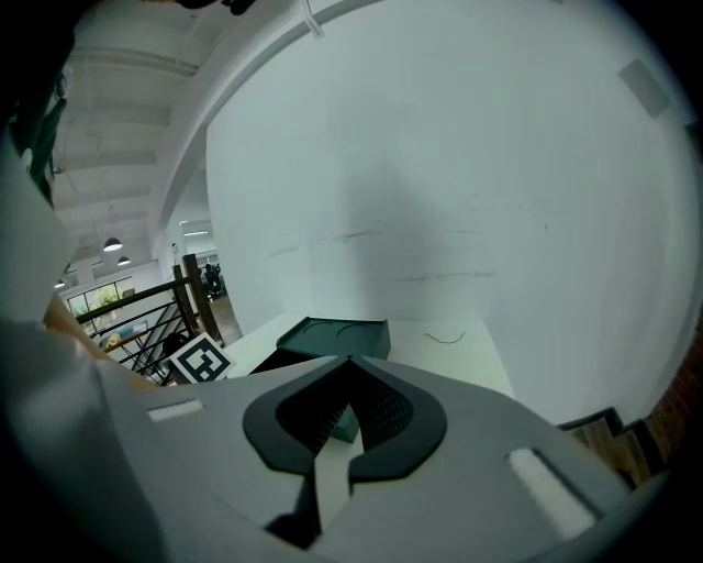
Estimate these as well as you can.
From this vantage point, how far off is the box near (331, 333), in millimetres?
390 mm
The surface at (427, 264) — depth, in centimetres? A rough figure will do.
44 cm
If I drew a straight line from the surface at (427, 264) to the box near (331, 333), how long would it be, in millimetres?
316 mm
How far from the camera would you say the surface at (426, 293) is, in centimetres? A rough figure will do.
46 cm
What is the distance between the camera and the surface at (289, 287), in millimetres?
684 mm
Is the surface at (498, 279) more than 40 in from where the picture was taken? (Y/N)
N
